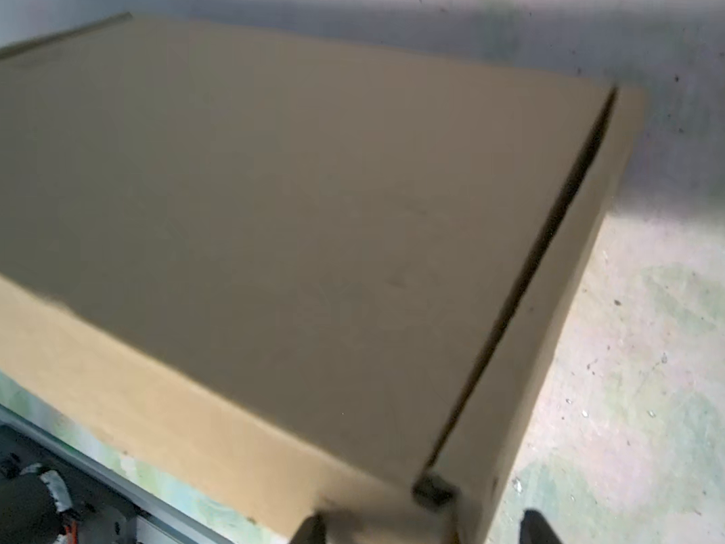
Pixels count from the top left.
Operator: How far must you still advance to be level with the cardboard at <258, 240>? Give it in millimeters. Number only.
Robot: 42
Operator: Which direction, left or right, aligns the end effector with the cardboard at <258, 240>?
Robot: left
